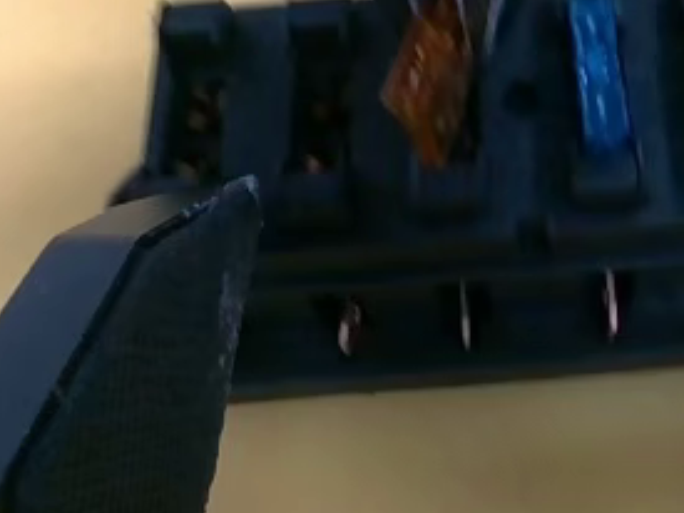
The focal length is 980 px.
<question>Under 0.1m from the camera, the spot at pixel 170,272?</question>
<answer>Yep</answer>
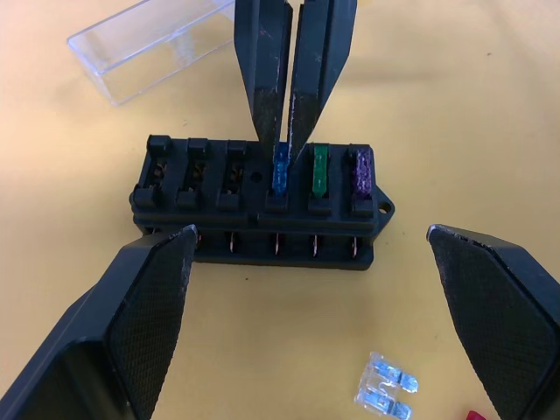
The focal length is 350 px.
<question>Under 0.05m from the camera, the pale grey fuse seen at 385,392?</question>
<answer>Nope</answer>
